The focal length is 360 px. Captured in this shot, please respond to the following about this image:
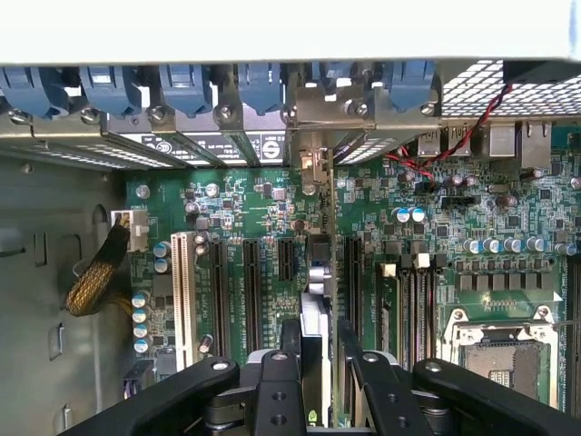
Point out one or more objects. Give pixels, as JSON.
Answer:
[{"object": "gpu", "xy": [314, 273]}, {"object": "silver bracket openings", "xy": [312, 168]}]

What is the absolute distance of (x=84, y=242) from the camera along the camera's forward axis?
0.183 m

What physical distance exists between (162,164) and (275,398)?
0.480 feet

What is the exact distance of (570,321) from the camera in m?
0.209

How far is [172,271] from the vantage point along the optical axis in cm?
20.6

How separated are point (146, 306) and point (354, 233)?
0.440 ft

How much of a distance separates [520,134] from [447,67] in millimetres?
126

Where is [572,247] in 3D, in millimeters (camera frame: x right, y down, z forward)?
(174, 16, 217)

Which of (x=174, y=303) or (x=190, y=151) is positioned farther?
(x=174, y=303)

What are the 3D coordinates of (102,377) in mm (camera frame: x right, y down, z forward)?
(-103, 85, 194)

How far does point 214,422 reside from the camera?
3.65 inches

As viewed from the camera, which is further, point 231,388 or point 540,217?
point 540,217

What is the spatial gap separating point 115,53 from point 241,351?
191mm

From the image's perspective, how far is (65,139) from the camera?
10.8 cm

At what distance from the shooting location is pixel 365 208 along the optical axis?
0.720 feet

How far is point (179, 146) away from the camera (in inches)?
5.51

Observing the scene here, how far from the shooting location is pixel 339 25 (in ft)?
0.213

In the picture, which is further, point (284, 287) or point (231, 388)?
point (284, 287)
